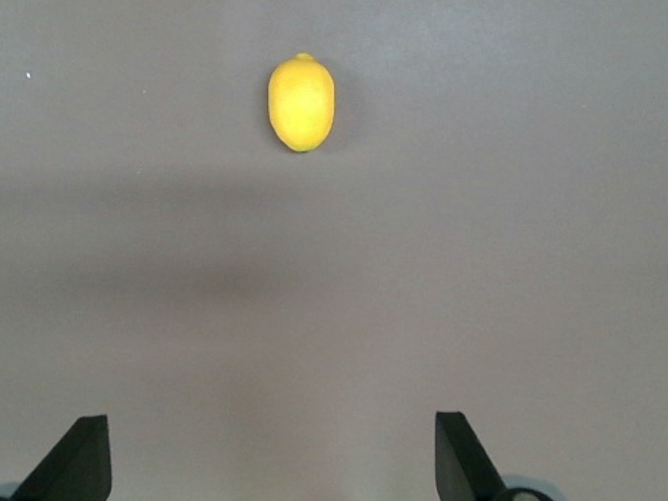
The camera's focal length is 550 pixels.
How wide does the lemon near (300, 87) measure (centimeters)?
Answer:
6.0 cm.
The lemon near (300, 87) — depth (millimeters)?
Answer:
500 mm.
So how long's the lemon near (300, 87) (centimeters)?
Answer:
9.1 cm.
